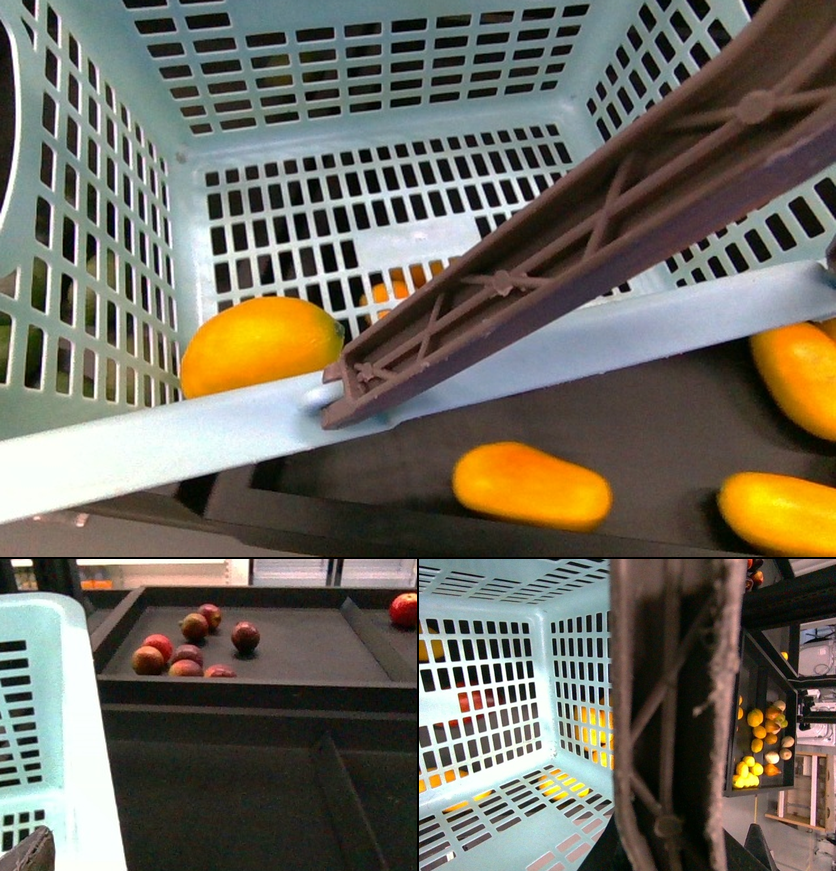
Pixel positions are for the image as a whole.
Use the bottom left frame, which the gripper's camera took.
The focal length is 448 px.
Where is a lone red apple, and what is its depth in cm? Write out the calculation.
Position in the image: (409, 608)
Endpoints: (407, 592), (407, 630)
Size in pixels = 630 − 592 = 38 px
Physical size ≈ 10.2 cm
Distance = focal length × physical size / size in pixels = 448 × 10.2 / 38 = 120.3 cm
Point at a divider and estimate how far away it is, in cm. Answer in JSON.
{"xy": [381, 641], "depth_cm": 110.5}
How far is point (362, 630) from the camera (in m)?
1.184
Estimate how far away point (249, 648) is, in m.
1.123
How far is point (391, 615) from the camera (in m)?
1.276
